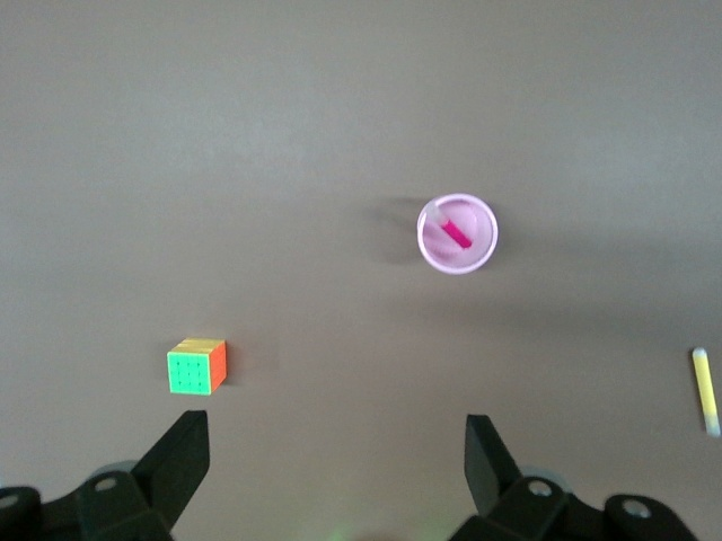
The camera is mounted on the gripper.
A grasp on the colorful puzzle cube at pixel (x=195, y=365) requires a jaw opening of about 77 millimetres.
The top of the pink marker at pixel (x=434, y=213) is 106 millimetres above the tabletop.
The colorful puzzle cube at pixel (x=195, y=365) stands 56 millimetres high.
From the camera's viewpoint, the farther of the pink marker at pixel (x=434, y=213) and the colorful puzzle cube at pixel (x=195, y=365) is the colorful puzzle cube.
